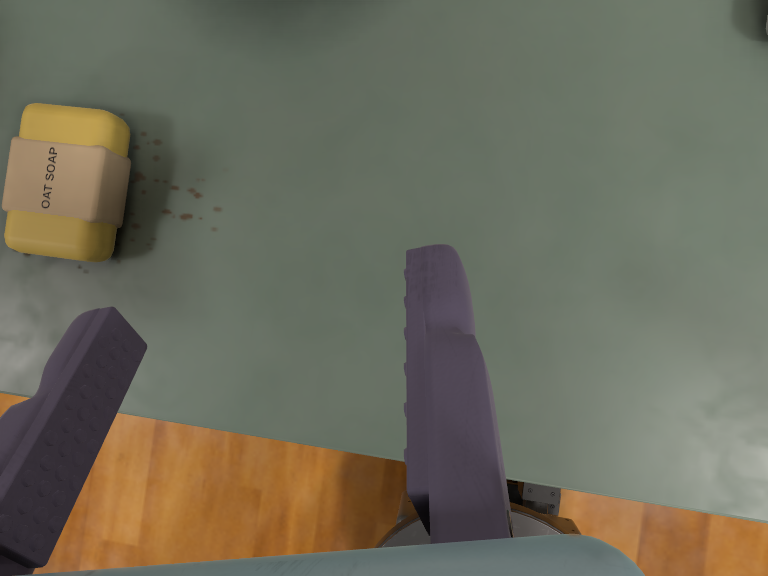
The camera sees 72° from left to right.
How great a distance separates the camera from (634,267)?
0.262 m

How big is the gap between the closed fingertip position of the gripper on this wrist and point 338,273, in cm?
16.2

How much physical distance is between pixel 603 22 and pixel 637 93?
0.041 meters

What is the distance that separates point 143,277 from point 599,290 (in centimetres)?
24.2

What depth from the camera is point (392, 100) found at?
0.910ft

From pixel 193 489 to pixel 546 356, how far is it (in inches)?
42.28

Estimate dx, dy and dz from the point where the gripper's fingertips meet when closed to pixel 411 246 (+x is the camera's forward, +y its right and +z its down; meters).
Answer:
(0.155, 0.008, -0.019)

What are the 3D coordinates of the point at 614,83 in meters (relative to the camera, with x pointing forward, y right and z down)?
(0.265, 0.117, -0.104)

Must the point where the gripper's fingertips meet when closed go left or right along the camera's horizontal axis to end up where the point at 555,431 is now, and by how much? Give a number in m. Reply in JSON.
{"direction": "right", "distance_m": 0.080}

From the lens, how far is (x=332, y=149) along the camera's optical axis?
280 millimetres

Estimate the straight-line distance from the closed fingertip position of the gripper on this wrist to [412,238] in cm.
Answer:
15.7

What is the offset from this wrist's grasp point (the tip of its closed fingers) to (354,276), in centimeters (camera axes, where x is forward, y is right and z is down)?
(15.8, -2.2, -0.3)

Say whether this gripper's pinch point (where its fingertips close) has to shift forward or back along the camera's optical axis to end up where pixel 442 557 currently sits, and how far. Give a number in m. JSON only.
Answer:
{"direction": "back", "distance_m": 0.065}

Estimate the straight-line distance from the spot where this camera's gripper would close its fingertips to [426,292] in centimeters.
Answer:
1.8

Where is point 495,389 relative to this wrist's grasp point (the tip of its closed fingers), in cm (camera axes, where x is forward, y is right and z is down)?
(14.8, 5.1, 5.4)

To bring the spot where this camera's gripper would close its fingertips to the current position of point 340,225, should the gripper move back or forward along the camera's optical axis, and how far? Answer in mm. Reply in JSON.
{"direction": "forward", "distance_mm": 160}

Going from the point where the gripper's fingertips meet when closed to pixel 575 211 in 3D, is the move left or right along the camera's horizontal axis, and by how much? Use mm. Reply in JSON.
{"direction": "right", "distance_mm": 91}

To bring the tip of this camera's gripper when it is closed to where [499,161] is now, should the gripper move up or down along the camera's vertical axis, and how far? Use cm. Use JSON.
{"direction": "up", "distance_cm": 6.3}

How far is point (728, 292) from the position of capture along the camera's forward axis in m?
0.257

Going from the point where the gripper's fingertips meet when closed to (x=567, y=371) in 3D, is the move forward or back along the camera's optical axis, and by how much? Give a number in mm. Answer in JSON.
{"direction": "forward", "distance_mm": 145}
